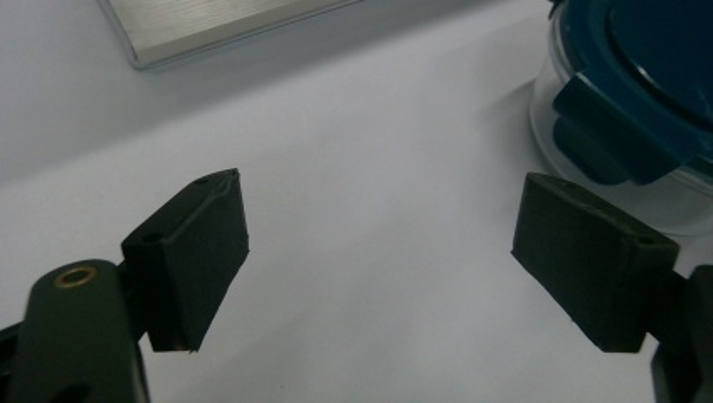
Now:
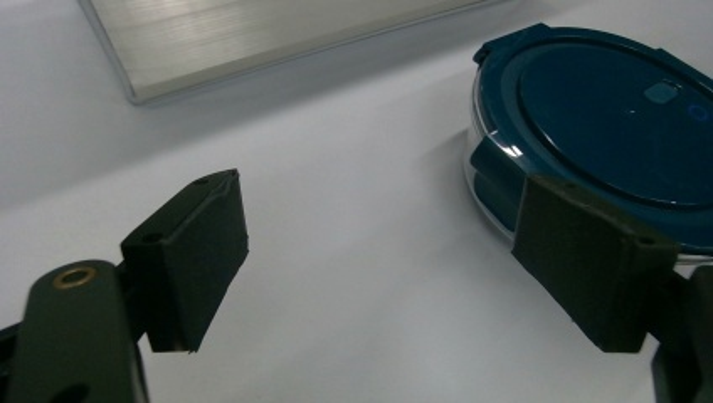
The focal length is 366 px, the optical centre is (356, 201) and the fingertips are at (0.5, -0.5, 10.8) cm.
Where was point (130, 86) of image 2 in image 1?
[131, 49]
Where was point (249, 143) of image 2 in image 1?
[265, 109]
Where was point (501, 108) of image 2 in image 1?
[587, 43]
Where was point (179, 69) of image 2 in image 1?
[183, 29]
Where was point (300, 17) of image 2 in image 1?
out of view
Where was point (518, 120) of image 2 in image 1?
[607, 54]
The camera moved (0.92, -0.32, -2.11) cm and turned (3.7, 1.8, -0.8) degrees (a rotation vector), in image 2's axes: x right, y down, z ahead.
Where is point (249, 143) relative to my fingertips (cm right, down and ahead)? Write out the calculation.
Same point in image 1: (265, 109)
Lens distortion: small
Corrected for the turn = (265, 109) rotated by (-3.7, -1.8, 0.8) degrees = (255, 132)
Disparity in y = 132 - 143 = -11 px
Pixels from centre = 132 - 201 = -69 px
Depth = (focal length * move down - pixels from centre * move ahead) / disparity = (366 * (-0.32) - (-69) * (-2.11)) / (-11) = (-117.12 - 145.59) / (-11) = -262.71 / (-11) = 23.9 cm
Right of the camera = (x - centre x) * depth / focal length = (249 - 356) * 23.9 / 366 = -7.0 cm
Down from the camera = (y - centre y) * depth / focal length = (143 - 201) * 23.9 / 366 = -3.8 cm
Offset = (right, down, depth) - fingertips = (-7.0, -3.8, 23.9) - (0.5, -0.5, 10.8) = (-7.5, -3.3, 13.1) cm
If I closed now, would that point be between the fingertips? no
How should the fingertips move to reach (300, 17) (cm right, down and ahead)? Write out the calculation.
Same point in image 1: out of view, so can't triangulate
Estimated depth: about 29.0 cm
Right of the camera = (x - centre x) * depth / focal length = (300 - 356) * 29.0 / 366 = -4.4 cm
Down from the camera = (y - centre y) * depth / focal length = (17 - 201) * 29.0 / 366 = -14.6 cm
Offset = (right, down, depth) - fingertips = (-4.4, -14.6, 29.0) - (0.5, -0.5, 10.8) = (-4.9, -14.1, 18.2) cm
If I closed now, would that point be between the fingertips? no
